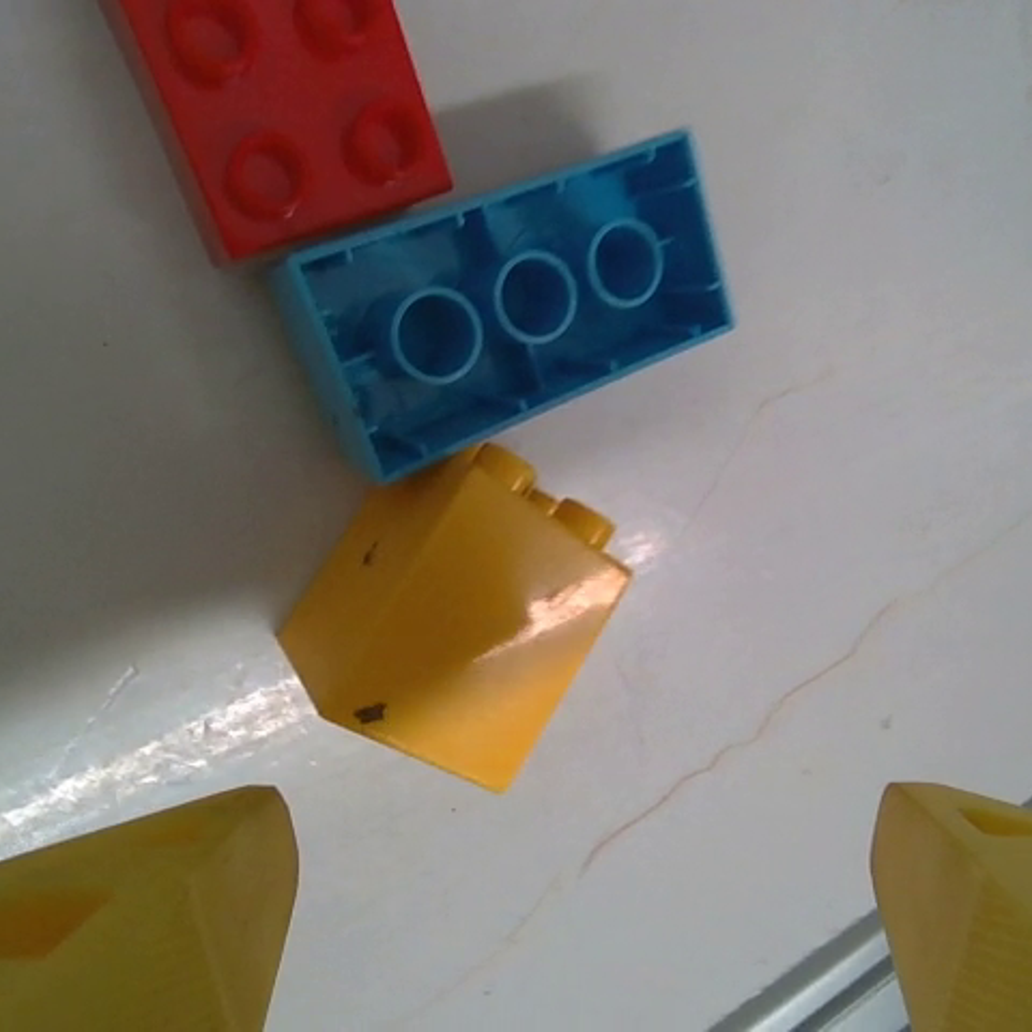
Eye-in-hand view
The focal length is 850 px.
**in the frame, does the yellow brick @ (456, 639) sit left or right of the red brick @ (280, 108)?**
right

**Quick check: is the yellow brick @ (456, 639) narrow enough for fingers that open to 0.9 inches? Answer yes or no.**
no

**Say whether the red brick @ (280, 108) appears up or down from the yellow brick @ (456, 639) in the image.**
up

